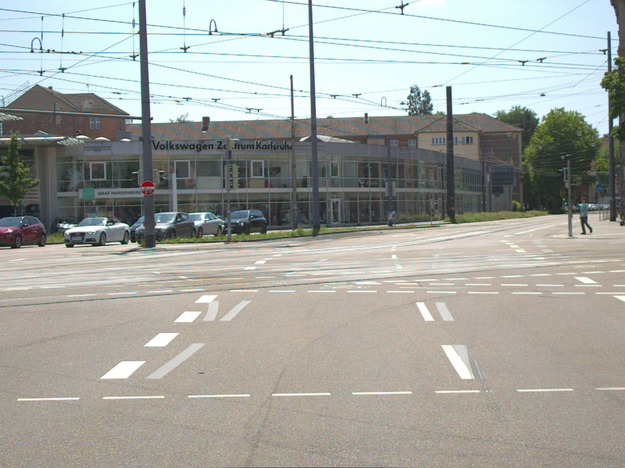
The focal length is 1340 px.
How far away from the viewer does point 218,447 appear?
8807 mm

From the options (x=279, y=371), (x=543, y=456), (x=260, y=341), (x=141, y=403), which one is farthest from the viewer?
(x=260, y=341)

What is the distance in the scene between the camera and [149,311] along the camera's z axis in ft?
64.2

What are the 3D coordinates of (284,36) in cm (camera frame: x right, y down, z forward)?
(-64, -458, 3119)

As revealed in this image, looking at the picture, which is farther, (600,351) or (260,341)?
(260,341)

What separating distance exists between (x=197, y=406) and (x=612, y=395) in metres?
3.52

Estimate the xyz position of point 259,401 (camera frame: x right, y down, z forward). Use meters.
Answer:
(-0.43, 1.37, 10.98)

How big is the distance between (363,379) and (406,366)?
1.03 meters

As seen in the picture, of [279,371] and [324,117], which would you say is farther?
[324,117]

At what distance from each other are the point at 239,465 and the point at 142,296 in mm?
14686

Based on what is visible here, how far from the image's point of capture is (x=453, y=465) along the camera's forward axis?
26.7ft

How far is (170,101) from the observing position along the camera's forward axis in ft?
182

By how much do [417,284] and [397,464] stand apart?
1662 cm

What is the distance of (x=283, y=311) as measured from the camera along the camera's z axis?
1980cm

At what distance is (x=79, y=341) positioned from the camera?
15.9 metres

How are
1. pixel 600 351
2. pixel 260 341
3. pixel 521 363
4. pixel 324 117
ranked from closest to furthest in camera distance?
pixel 521 363
pixel 600 351
pixel 260 341
pixel 324 117

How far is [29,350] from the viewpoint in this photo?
15.0 metres

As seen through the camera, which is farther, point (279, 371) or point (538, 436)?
point (279, 371)

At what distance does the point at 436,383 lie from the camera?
12.1 m

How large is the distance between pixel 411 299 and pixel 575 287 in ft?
12.8

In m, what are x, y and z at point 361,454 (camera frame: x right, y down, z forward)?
(0.31, 1.39, 8.51)

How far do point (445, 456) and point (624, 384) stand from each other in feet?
13.5

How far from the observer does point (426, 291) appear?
77.1 ft
